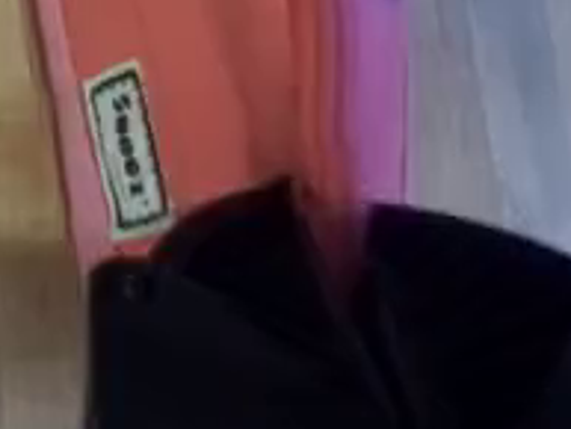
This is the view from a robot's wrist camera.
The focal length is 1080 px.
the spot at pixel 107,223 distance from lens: 22.3 centimeters
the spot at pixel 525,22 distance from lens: 31.3 centimeters
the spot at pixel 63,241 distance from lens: 26.6 centimeters
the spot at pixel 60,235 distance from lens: 26.6 centimeters
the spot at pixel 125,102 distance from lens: 21.9 centimeters
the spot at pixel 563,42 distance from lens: 31.5 centimeters
